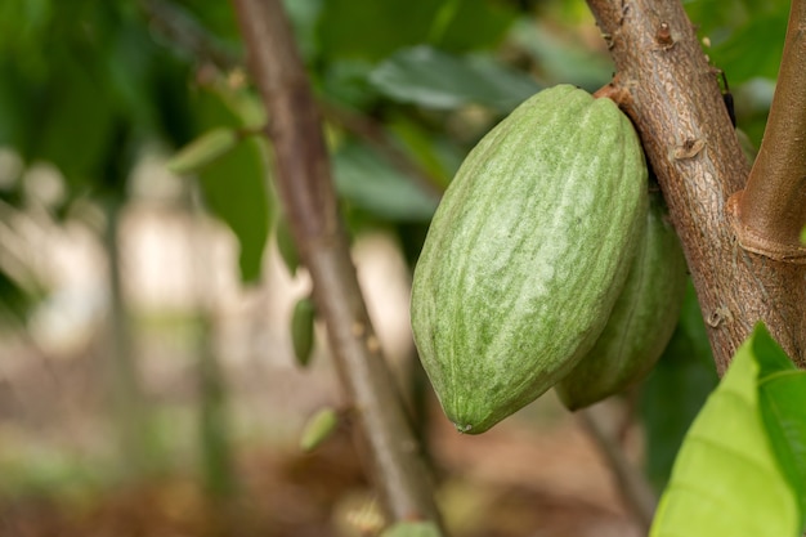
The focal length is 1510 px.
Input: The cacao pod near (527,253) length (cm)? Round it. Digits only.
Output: 16
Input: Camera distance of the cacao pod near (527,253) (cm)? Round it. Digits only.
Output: 68
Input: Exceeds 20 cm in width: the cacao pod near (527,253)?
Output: No.
